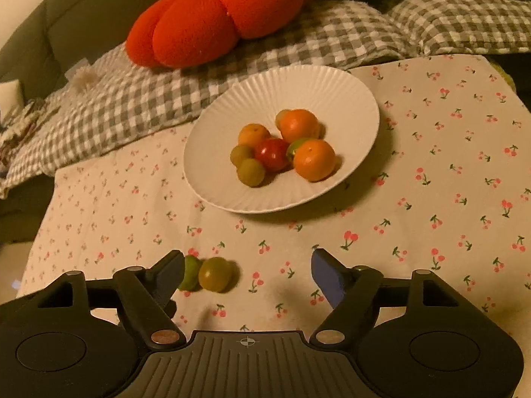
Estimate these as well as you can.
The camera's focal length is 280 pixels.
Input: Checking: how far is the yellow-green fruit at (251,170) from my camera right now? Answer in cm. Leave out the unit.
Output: 25.9
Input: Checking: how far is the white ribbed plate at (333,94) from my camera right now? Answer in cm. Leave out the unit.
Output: 29.4
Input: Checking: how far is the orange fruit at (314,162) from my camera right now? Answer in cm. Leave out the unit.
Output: 22.1
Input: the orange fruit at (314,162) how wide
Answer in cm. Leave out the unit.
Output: 3.5
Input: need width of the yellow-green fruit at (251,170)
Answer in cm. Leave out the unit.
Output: 2.6
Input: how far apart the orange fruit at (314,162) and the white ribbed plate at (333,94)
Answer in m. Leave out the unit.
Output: 0.119
